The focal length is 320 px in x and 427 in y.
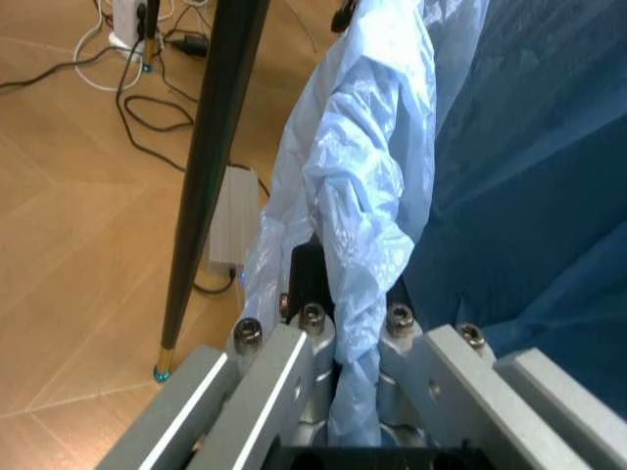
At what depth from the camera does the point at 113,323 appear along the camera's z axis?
0.659 meters

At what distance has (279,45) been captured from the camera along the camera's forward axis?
1.411 m

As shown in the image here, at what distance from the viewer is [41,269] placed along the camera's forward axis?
651 millimetres

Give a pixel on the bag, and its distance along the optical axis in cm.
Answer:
(372, 185), 10.4 cm

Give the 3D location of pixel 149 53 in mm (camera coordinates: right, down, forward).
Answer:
(-509, -435, 985)

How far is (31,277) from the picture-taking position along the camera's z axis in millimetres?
638

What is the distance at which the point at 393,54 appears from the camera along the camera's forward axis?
4.36 inches

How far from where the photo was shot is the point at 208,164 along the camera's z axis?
373mm

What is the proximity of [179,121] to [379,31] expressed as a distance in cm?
99.0

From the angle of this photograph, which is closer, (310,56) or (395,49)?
(395,49)

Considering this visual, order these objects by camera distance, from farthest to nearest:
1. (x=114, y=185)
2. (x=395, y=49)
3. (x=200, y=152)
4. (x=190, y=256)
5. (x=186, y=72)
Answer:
(x=186, y=72)
(x=114, y=185)
(x=190, y=256)
(x=200, y=152)
(x=395, y=49)

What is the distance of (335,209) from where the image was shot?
0.331 feet

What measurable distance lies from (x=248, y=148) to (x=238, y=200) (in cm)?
22.0

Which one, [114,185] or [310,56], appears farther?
[310,56]

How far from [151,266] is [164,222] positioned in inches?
4.01

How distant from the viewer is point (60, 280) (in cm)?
65.6

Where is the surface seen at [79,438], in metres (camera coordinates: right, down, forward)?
(-0.411, 0.264, 0.558)

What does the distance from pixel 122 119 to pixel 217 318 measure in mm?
526
